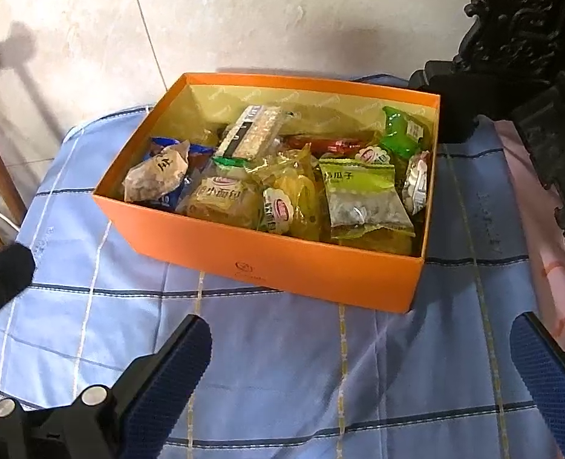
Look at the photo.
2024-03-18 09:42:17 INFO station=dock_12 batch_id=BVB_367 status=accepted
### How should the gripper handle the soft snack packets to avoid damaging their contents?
Grip gently, without crushing

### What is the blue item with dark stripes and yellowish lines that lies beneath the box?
A cloth covering

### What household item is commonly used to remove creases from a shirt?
A clothes iron

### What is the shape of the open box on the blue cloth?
Rectangular

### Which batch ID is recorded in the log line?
The recorded batch ID is BVB_367.

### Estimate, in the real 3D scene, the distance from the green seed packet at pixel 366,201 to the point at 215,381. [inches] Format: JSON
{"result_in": 9}

